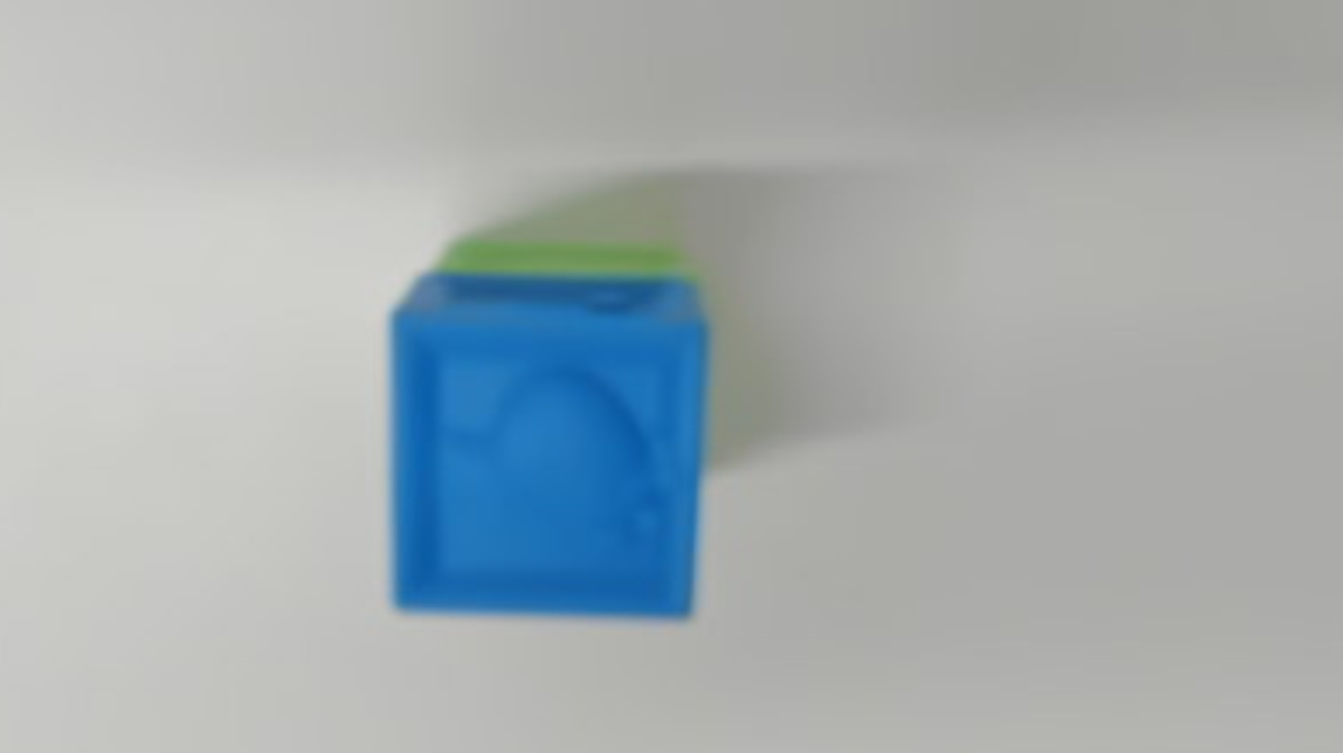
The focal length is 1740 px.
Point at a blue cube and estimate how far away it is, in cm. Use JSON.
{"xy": [550, 398], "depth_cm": 30.0}
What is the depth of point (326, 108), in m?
0.385
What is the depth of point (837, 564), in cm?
41.4
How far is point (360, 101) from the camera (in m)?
0.385
